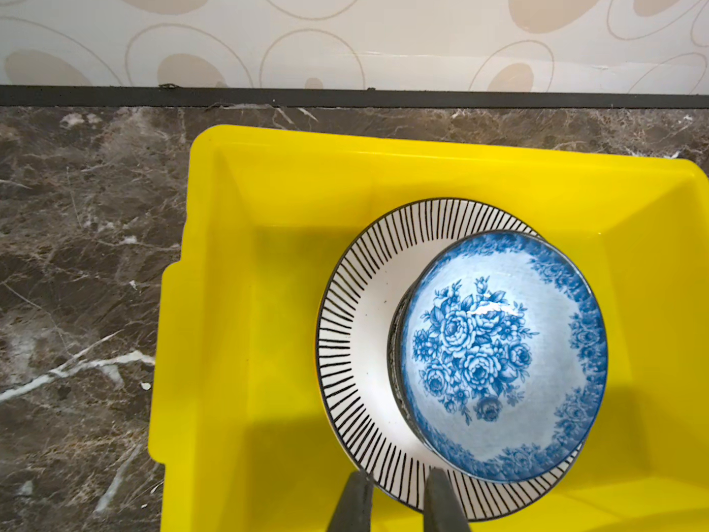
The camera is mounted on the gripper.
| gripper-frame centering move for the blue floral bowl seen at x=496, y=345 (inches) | 2.6 right; 1.5 down |
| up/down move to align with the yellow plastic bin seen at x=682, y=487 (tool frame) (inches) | 6.2 down |
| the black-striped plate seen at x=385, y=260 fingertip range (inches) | 7.0 |
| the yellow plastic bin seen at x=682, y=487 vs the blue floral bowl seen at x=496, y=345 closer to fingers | blue floral bowl |
